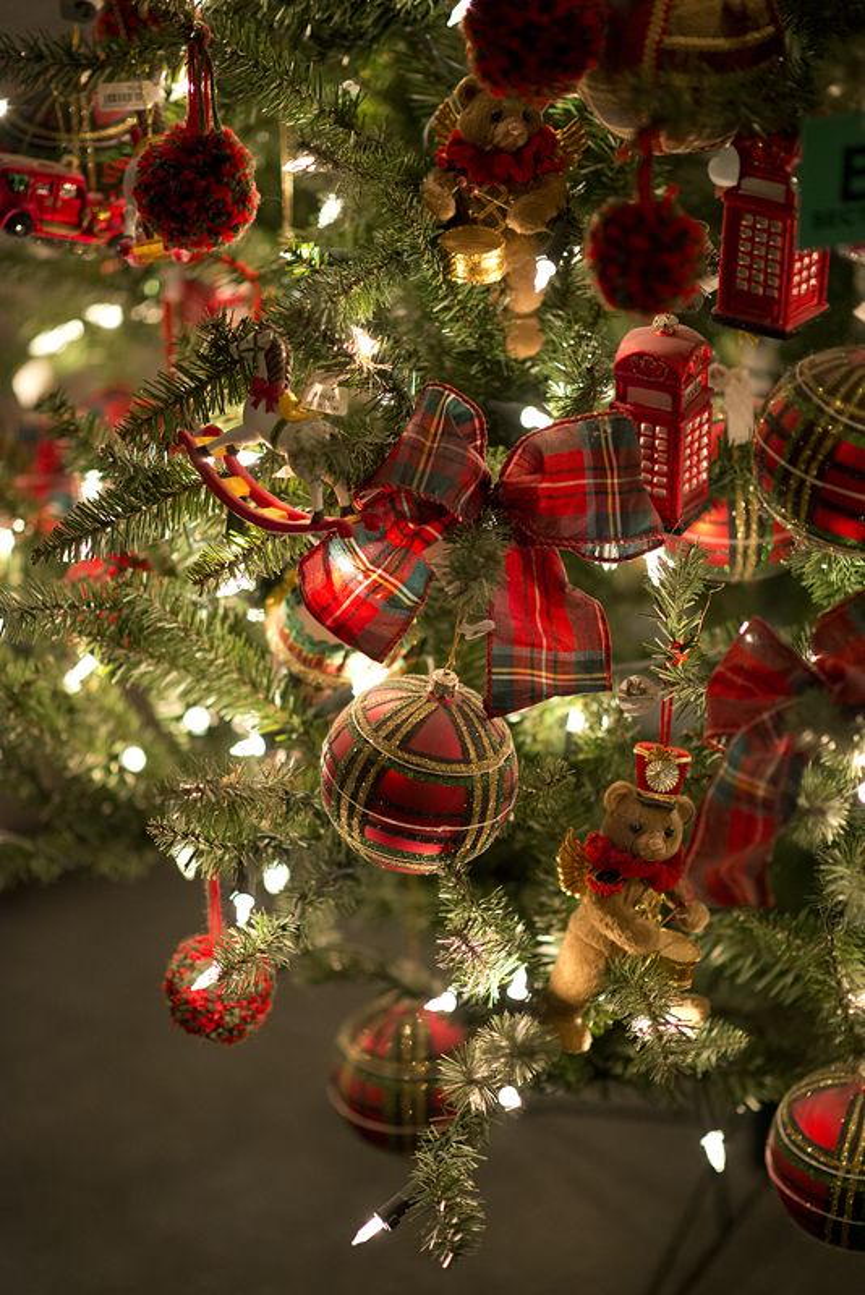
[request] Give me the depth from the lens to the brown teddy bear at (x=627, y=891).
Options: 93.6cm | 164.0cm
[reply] 93.6cm
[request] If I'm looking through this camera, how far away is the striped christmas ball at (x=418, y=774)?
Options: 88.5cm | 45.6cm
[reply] 88.5cm
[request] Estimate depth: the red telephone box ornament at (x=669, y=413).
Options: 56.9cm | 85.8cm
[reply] 85.8cm
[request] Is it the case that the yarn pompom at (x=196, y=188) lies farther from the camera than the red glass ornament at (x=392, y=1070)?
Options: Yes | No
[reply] No
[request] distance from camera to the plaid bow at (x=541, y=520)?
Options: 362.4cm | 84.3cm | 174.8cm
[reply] 84.3cm
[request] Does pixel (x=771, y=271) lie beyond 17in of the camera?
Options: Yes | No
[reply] Yes
